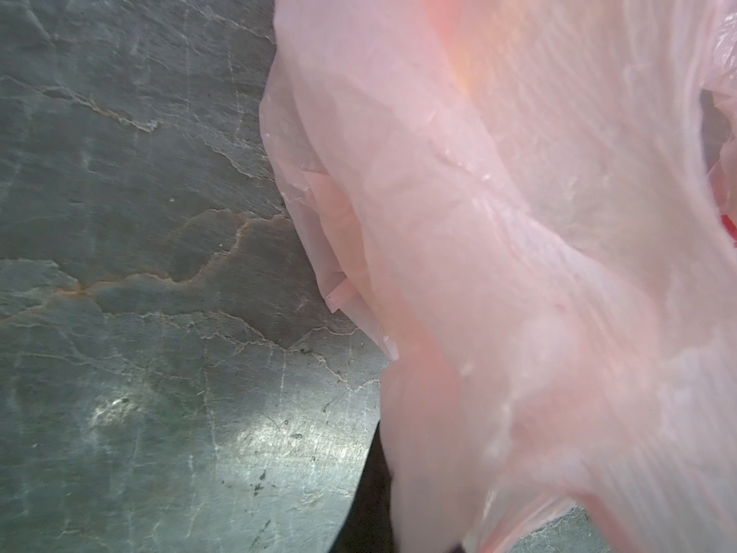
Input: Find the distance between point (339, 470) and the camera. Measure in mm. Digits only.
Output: 163
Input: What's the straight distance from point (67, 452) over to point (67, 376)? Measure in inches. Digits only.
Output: 1.0
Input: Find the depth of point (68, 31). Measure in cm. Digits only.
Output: 12.8
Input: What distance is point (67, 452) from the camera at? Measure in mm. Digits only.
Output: 130
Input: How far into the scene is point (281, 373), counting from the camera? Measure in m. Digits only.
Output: 0.154
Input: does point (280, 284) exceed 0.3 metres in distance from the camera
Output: Nope
